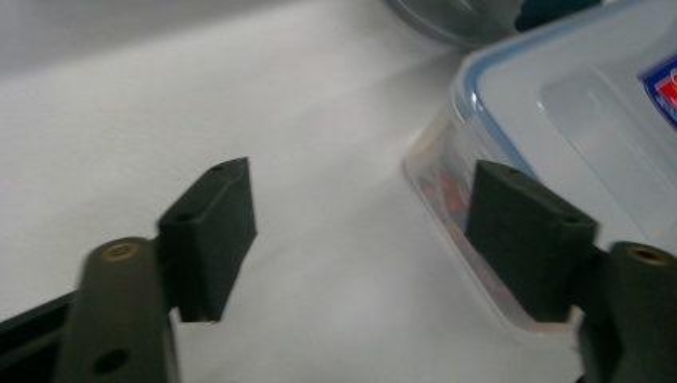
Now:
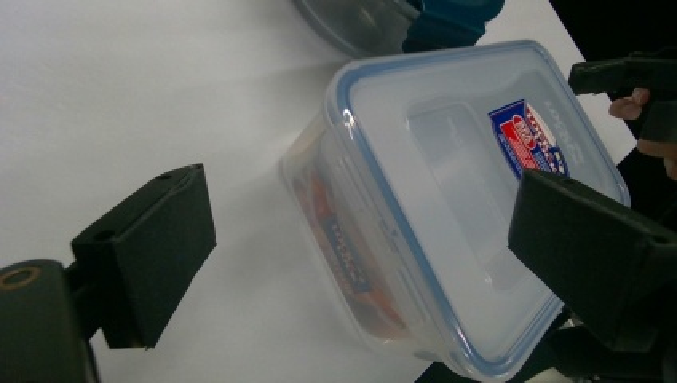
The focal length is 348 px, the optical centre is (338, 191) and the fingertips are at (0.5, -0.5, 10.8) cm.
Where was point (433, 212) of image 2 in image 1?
[586, 193]
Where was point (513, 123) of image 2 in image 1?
[673, 81]
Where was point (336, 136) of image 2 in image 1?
[469, 130]
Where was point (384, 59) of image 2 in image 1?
[505, 44]
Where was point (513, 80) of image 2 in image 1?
[663, 31]
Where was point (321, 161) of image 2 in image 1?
[451, 157]
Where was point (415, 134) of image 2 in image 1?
[551, 113]
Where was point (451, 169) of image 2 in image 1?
[599, 146]
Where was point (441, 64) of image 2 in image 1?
[569, 34]
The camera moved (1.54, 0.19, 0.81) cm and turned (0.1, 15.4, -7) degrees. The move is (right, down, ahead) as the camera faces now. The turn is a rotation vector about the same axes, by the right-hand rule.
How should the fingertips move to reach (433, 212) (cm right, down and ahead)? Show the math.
Match in image 1: (586, 193)
Lens distortion: small
Without the rotation = (586, 193) rotated by (-0.1, -15.4, 7) degrees = (464, 214)
Shift in x = 464 - 433 = 31 px
Pixels from centre = 464 - 338 = 126 px
Depth = (focal length * move right - pixels from centre * move ahead) / shift = (348 * 1.54 - 126 * 0.81) / 31 = (535.92 - 102.06) / 31 = 433.86 / 31 = 14.0 cm
Right of the camera = (x - centre x) * depth / focal length = (433 - 338) * 14.0 / 348 = 3.8 cm
Down from the camera = (y - centre y) * depth / focal length = (212 - 191) * 14.0 / 348 = 0.8 cm
From the fingertips = (right, down, depth) - fingertips = (3.8, 0.8, 14.0) - (0.5, -0.5, 10.8) = (3.3, 1.3, 3.2) cm
If I closed now, would that point be between the fingertips? no
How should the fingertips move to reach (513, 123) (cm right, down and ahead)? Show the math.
Match in image 1: (673, 81)
Lens distortion: small
Without the rotation = (673, 81) rotated by (-0.1, -15.4, 7) degrees = (535, 131)
Shift in x = 535 - 513 = 22 px
Pixels from centre = 535 - 338 = 197 px
Depth = (focal length * move right - pixels from centre * move ahead) / shift = (348 * 1.54 - 197 * 0.81) / 22 = (535.92 - 159.57) / 22 = 376.35 / 22 = 17.1 cm
Right of the camera = (x - centre x) * depth / focal length = (513 - 338) * 17.1 / 348 = 8.6 cm
Down from the camera = (y - centre y) * depth / focal length = (123 - 191) * 17.1 / 348 = -3.3 cm
From the fingertips = (right, down, depth) - fingertips = (8.6, -3.3, 17.1) - (0.5, -0.5, 10.8) = (8.1, -2.8, 6.3) cm
If I closed now, would that point be between the fingertips? no
